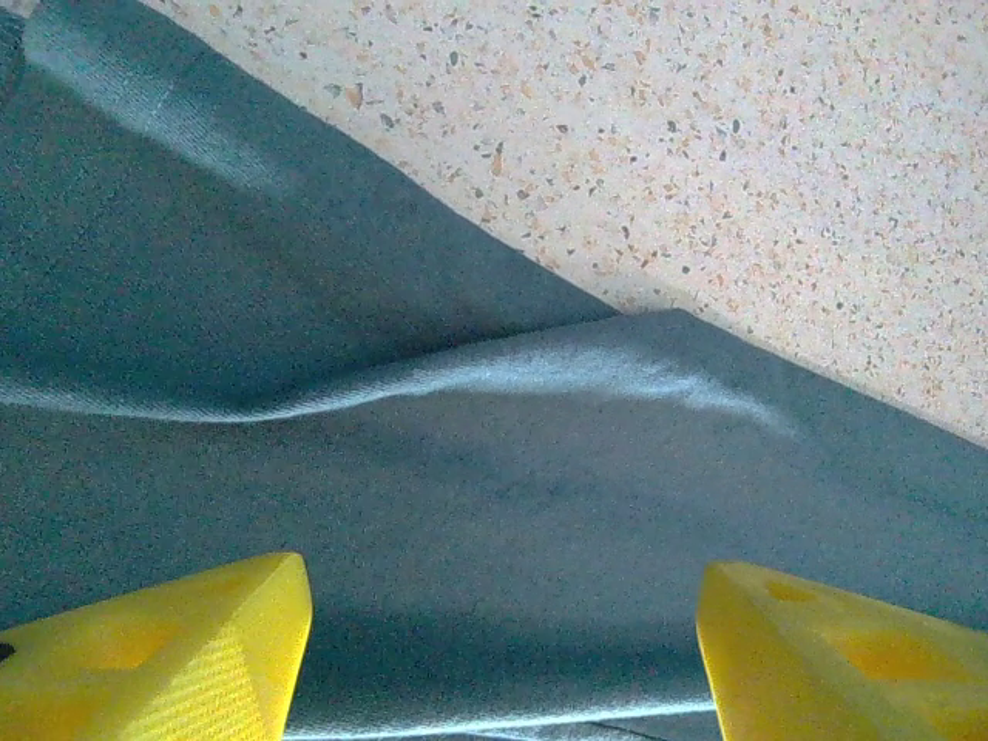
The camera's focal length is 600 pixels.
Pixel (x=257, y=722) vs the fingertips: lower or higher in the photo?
Lower

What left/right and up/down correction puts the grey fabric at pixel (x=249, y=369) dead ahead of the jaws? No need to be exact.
Left 61 mm and up 8 mm

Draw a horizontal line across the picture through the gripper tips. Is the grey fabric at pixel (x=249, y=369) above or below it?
Above

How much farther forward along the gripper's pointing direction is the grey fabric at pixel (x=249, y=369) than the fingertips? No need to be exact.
59 mm

